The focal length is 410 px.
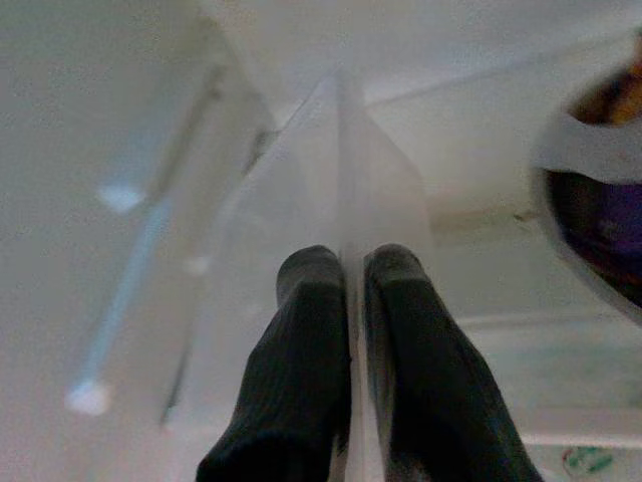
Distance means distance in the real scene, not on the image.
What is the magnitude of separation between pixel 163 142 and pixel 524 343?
310 mm

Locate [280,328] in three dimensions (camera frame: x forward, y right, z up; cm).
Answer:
(6.7, -0.7, -1.5)

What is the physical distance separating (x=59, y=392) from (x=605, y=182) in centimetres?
22.2

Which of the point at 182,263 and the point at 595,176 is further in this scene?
the point at 182,263

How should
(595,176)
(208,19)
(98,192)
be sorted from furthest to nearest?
(208,19) > (98,192) > (595,176)

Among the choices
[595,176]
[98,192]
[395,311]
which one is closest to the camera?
[395,311]

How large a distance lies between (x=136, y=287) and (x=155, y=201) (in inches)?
1.86

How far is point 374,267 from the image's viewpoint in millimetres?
86

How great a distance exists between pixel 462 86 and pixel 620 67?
11.1 centimetres

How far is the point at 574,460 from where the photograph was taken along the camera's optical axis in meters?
0.28

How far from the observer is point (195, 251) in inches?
9.21

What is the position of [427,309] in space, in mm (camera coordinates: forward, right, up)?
(69, 18, -12)

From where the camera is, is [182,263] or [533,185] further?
[182,263]

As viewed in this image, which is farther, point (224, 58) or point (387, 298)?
point (224, 58)

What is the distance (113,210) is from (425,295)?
0.560 feet

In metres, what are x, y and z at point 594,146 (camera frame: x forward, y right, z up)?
(0.152, 0.102, 0.035)

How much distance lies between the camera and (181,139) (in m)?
0.24

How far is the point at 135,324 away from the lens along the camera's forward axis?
0.20m

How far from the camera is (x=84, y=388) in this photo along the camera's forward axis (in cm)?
16.9

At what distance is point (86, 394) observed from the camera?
0.17 m

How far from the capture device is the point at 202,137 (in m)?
0.26

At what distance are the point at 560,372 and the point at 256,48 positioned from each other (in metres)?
0.34

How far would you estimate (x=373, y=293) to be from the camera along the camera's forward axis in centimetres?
7.8
